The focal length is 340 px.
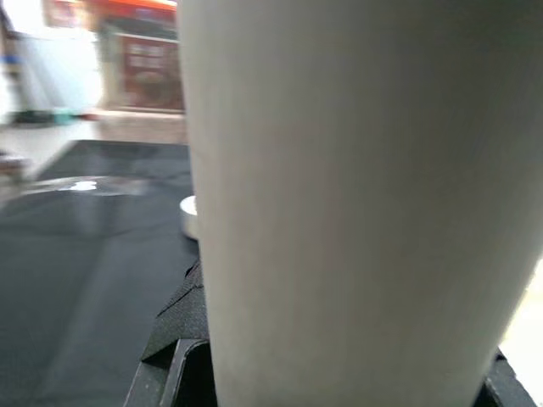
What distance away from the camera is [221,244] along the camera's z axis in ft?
0.18

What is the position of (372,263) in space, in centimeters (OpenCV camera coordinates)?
(1.3, 0.9, 4.7)

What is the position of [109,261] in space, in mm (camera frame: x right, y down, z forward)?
(-148, 56, 306)

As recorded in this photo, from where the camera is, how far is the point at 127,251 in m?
0.32

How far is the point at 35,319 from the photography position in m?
0.25

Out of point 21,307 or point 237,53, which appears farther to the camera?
point 21,307

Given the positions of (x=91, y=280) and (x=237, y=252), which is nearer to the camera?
(x=237, y=252)

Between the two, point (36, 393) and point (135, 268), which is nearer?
point (36, 393)

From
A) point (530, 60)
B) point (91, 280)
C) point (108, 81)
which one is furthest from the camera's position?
point (108, 81)

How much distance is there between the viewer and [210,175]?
0.167 ft

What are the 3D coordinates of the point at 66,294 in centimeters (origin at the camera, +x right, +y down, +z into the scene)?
(-16.5, 7.5, 26.9)

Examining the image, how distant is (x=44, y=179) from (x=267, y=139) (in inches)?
18.22

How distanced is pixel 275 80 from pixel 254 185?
0.55 inches

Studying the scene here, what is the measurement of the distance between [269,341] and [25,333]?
0.844 feet

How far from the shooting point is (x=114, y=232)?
0.34 meters

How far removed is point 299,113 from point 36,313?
29.0 centimetres

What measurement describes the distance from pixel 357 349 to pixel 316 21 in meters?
0.05

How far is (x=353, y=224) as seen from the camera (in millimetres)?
45

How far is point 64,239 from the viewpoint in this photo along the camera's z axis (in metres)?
0.33

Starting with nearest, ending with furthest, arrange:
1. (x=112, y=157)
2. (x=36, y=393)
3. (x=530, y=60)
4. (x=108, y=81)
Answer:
(x=530, y=60) < (x=36, y=393) < (x=112, y=157) < (x=108, y=81)

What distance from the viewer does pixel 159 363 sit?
6.3cm

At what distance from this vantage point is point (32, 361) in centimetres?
21.9

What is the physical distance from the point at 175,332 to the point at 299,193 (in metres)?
0.04
